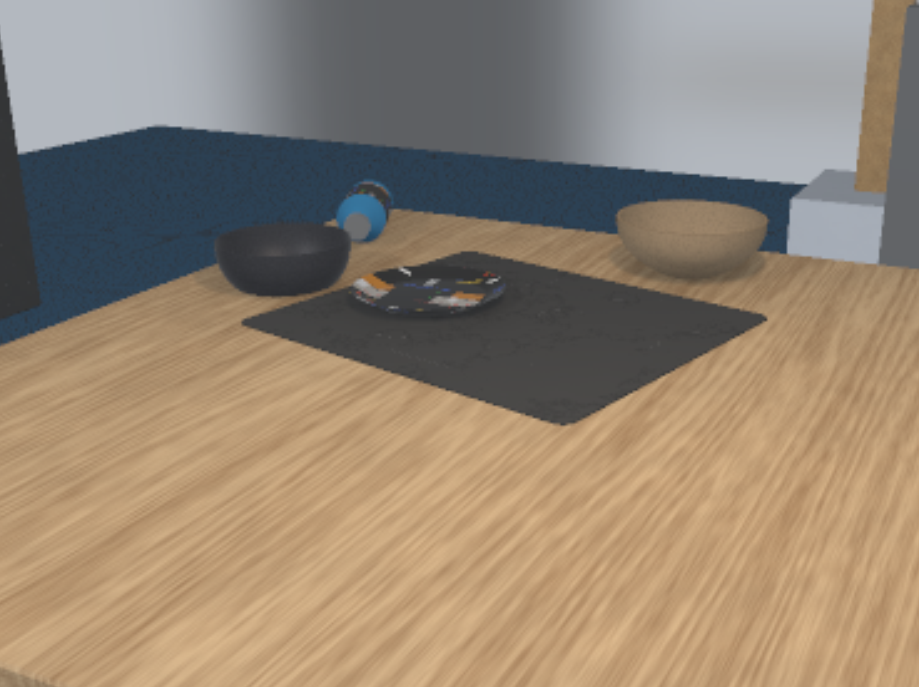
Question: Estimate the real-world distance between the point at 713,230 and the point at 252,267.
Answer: 51.4 centimetres

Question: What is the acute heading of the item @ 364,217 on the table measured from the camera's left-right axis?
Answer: 87 deg

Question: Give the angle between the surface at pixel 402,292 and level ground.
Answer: 2 deg

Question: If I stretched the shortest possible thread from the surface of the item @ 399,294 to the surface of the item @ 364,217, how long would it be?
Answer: 12.5 centimetres

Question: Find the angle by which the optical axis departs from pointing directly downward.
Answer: 70 deg

